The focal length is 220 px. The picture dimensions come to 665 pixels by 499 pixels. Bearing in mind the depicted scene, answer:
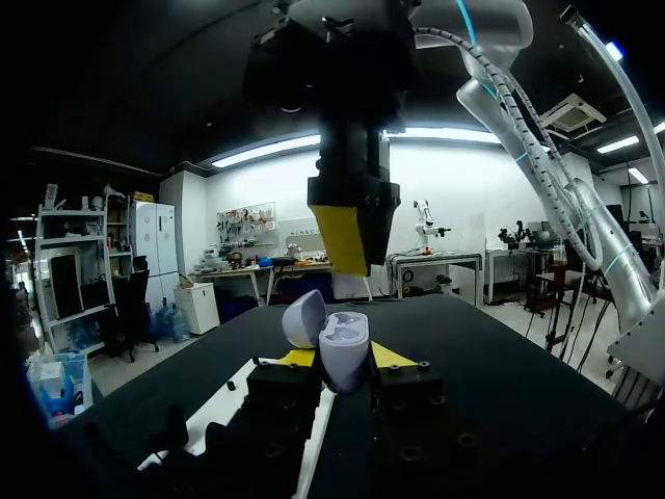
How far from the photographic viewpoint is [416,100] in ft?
7.819

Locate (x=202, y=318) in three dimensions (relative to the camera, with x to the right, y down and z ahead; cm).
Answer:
(-179.9, 70.1, 221.0)

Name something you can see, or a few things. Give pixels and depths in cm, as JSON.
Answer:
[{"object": "plain pale-lilac plastic earbud case", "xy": [343, 352], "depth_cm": 9.5}]

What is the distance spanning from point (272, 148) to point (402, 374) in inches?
132.62

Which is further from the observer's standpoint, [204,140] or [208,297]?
[204,140]

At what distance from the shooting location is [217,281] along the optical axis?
10.179 ft

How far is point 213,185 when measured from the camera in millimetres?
3297

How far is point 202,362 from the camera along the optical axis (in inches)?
12.38

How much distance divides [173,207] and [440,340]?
3.913 meters

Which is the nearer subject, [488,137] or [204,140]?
[488,137]

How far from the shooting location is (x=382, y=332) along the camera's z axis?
445 mm

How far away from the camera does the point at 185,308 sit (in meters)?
2.117

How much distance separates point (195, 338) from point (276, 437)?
2.872 metres

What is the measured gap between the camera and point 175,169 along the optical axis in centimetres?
269.5

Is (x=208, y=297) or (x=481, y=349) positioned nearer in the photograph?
(x=481, y=349)

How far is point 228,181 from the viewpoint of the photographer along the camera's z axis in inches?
128.52

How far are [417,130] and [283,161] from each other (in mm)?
2110

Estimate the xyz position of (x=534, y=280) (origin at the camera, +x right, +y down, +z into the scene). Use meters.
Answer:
(2.549, 0.251, 2.185)
